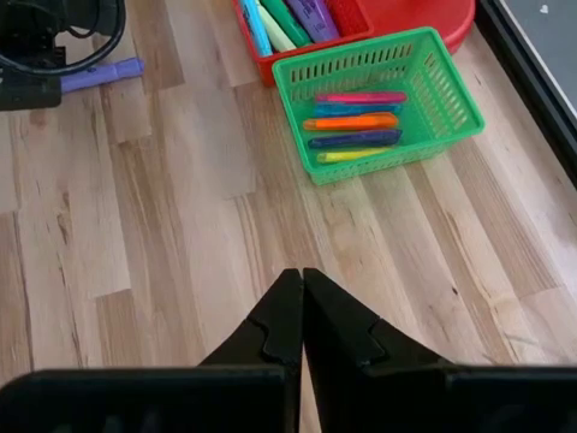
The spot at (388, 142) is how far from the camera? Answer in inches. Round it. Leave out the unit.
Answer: 15
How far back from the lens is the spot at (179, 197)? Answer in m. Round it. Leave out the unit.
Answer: 0.36
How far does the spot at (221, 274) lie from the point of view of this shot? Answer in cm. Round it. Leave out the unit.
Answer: 33
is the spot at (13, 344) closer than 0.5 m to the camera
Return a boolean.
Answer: True
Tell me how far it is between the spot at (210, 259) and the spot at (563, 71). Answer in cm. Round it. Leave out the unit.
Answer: 166
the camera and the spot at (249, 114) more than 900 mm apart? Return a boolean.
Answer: False
